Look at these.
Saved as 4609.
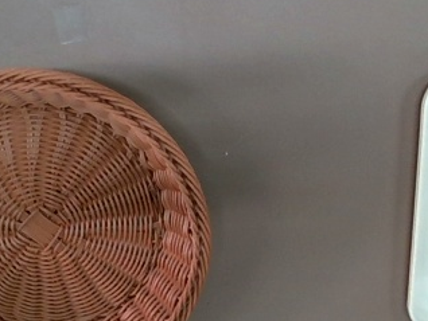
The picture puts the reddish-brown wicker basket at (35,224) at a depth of 46.3cm.
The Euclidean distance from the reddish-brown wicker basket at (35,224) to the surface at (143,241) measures 10.0cm.
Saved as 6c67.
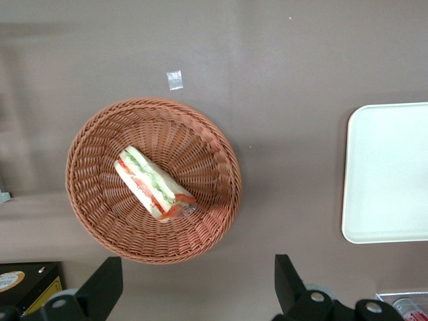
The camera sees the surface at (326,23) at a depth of 42.7cm.
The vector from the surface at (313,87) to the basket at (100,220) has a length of 44.9cm.
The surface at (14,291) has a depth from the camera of 44.6cm.
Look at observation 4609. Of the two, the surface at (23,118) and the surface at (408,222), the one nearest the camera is the surface at (23,118).
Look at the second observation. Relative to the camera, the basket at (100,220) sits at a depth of 47.3cm.
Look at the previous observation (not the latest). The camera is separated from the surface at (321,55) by 46.4cm.
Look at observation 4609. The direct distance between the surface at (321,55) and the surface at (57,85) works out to 22.7cm.
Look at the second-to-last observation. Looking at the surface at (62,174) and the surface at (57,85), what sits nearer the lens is the surface at (57,85).
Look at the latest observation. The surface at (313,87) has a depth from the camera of 45.0cm.
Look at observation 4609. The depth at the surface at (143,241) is 47.7cm.
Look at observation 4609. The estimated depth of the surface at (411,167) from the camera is 50.3cm.
